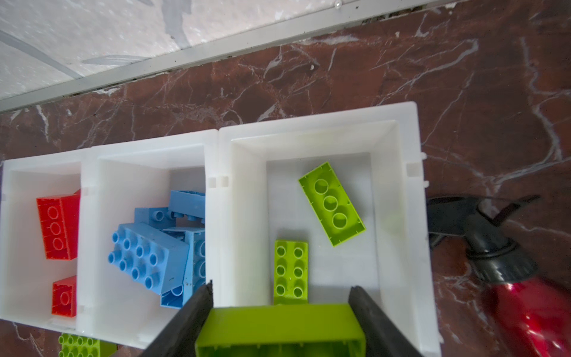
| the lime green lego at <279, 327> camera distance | 0.075 m |
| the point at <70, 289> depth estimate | 0.220 m |
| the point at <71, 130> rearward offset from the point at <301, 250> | 0.110 m |
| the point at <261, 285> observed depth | 0.173 m |
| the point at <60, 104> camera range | 0.304 m |
